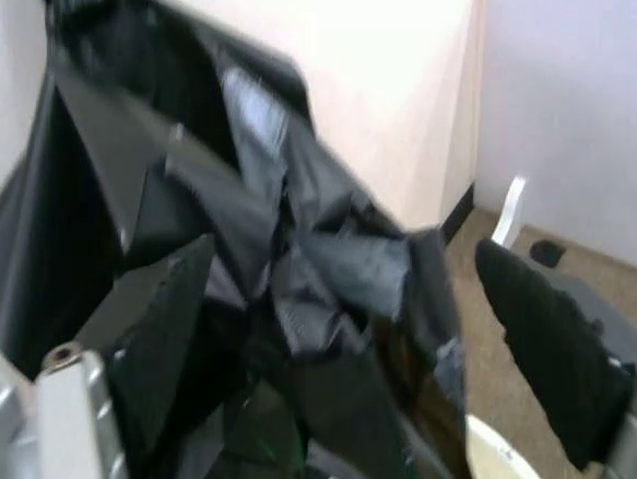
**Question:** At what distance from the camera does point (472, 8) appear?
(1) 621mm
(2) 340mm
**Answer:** 1

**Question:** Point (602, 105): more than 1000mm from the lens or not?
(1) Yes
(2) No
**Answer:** 2

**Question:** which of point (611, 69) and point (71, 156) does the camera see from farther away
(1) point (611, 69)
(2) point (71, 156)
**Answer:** 1

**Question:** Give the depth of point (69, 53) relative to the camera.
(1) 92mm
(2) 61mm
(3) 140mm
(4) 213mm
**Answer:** 4

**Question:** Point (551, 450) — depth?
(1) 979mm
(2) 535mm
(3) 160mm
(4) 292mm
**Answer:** 2

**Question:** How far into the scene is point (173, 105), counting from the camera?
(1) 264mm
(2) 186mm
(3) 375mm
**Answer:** 1

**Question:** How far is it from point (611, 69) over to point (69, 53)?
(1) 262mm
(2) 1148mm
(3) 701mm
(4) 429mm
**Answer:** 3

